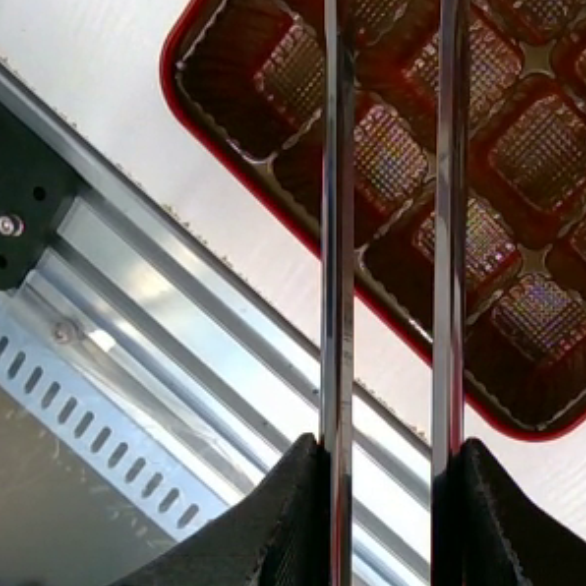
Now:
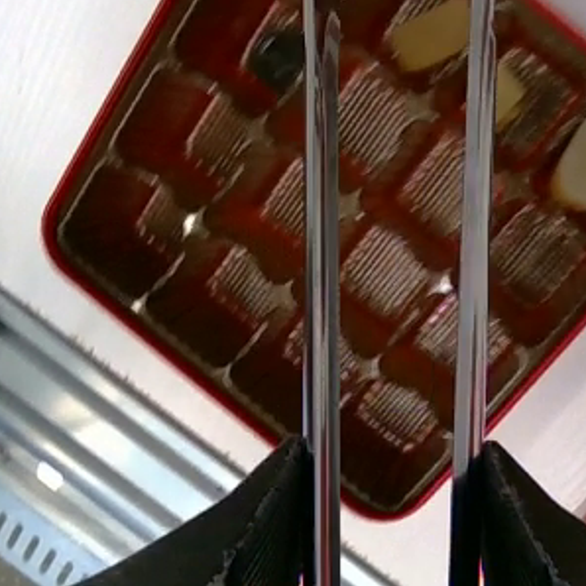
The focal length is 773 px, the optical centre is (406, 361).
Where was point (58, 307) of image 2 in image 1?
[152, 172]
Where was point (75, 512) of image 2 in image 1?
[153, 403]
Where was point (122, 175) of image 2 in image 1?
[254, 9]
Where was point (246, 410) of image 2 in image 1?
[380, 298]
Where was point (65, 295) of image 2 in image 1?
[162, 158]
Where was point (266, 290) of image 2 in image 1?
[411, 162]
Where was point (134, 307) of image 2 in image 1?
[261, 166]
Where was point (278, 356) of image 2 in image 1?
[409, 245]
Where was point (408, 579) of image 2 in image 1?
hidden
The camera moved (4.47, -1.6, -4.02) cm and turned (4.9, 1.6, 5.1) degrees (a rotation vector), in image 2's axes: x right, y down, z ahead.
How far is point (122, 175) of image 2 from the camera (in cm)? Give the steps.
Match in image 1: (254, 9)
Lens distortion: small
Without the rotation = (254, 9) rotated by (-4.9, -1.6, -5.1) degrees = (210, 99)
Parallax in x = 210 − 122 = 88 px
Pixels from centre = 210 − 406 = -196 px
Depth = (focal length × move right − pixels from centre × move ahead) ÷ parallax = (773 × 4.47 − (-196) × (-4.02)) ÷ 88 = (3455.31 − 787.92) ÷ 88 = 2667.39 ÷ 88 = 30.3 cm
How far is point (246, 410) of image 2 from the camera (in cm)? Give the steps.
Match in image 1: (380, 298)
Lens distortion: small
Without the rotation = (380, 298) rotated by (-4.9, -1.6, -5.1) degrees = (356, 368)
Parallax in x = 356 − 246 = 110 px
Pixels from centre = 356 − 406 = -50 px
Depth = (focal length × move right − pixels from centre × move ahead) ÷ parallax = (773 × 4.47 − (-50) × (-4.02)) ÷ 110 = (3455.31 − 201) ÷ 110 = 3254.31 ÷ 110 = 29.6 cm
